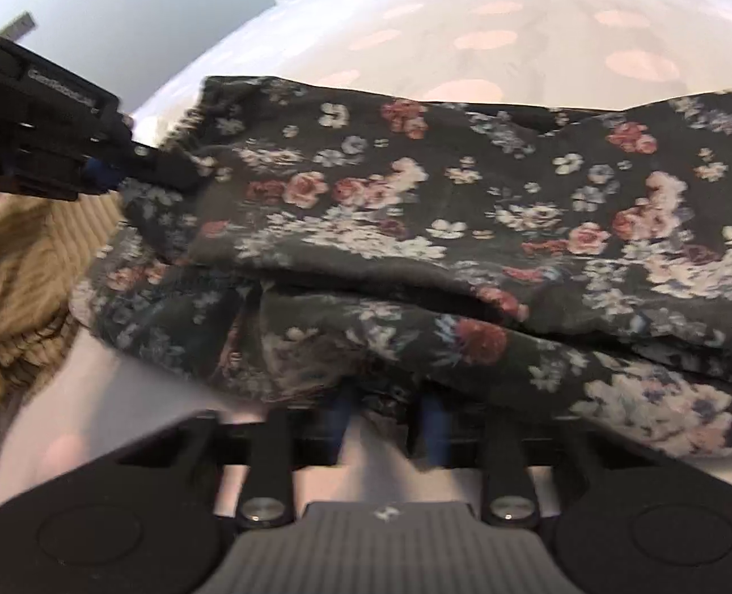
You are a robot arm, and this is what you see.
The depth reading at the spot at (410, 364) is 4.0 inches.
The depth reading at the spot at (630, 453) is 2.6 inches.
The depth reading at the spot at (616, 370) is 3.9 inches.
